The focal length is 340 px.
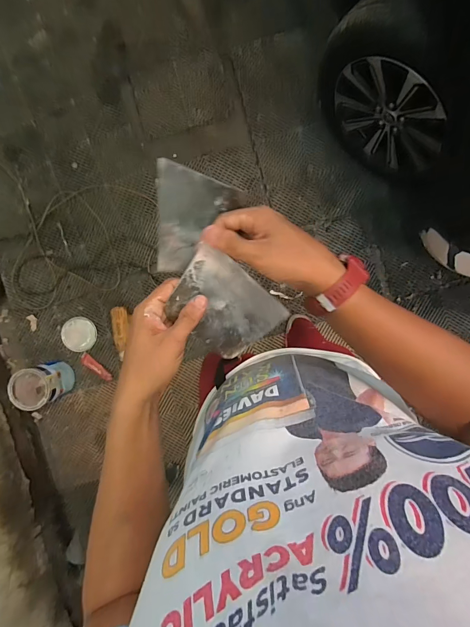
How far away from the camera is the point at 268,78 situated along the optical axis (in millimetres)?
1435

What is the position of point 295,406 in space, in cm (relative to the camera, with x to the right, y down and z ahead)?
(6.5, 10.1, 36.6)

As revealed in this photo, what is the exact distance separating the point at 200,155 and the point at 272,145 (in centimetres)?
31.8

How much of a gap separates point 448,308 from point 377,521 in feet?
4.976

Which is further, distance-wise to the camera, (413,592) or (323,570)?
(323,570)

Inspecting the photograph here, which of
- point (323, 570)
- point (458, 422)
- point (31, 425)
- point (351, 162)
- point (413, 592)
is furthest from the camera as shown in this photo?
point (31, 425)

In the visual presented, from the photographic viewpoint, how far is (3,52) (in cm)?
150.7

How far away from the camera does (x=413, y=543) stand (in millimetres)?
196

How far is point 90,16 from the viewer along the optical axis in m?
1.484

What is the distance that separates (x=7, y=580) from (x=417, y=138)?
7.283 feet

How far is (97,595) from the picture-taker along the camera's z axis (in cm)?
34.2

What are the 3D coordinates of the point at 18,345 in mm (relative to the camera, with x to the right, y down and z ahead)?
(-1109, 162, 1733)

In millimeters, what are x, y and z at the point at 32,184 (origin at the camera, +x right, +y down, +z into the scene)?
(-906, -577, 1512)

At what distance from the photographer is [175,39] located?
1.432 m

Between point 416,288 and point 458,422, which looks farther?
point 416,288

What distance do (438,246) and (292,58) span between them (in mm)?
1030

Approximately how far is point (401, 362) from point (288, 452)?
162 mm

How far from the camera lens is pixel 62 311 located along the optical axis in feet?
5.049

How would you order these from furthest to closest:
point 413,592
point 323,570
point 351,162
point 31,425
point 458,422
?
point 31,425 > point 351,162 > point 458,422 > point 323,570 > point 413,592

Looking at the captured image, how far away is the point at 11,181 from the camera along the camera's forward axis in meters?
1.509

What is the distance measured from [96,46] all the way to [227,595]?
6.410 ft

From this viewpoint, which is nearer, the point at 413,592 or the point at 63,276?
the point at 413,592

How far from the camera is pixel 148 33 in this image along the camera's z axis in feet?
4.740
